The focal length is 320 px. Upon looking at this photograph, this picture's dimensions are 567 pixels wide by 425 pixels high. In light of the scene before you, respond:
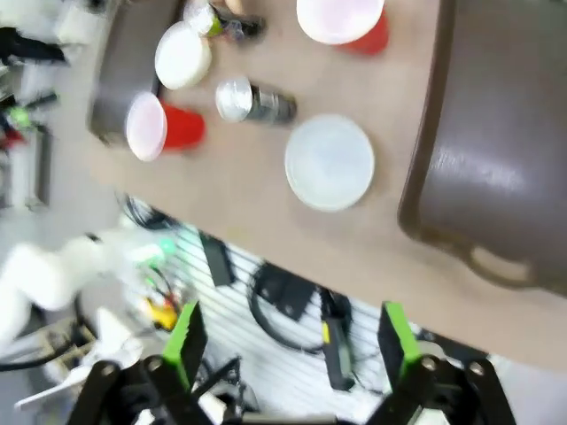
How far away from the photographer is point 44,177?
299.5 centimetres

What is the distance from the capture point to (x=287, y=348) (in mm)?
684

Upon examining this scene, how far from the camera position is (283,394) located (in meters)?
0.72

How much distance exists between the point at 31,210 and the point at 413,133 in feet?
13.88

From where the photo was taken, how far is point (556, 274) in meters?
0.29

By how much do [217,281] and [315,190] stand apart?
43.1 cm

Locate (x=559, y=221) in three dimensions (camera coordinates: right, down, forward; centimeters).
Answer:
(32.6, 0.3, 28.1)

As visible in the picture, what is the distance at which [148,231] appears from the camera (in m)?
0.82

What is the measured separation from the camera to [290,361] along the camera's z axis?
693 millimetres

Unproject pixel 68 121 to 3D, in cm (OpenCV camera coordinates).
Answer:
(-206.2, -93.2, 249.9)

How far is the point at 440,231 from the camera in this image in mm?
360

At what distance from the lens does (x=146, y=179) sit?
62.0 cm

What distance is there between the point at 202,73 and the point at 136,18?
1.000 ft

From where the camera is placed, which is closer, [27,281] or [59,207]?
[27,281]

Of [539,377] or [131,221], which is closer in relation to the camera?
[539,377]

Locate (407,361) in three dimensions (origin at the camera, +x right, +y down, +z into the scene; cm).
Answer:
(4.2, 4.8, 9.6)

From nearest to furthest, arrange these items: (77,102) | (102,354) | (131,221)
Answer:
(131,221) < (102,354) < (77,102)

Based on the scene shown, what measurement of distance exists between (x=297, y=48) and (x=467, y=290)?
40.3 cm

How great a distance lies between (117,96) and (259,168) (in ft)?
1.43

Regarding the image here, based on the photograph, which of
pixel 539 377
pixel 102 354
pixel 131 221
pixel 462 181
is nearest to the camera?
pixel 462 181

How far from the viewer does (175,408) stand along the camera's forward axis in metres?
0.07

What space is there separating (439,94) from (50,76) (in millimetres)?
3968

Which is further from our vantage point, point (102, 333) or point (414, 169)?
point (102, 333)
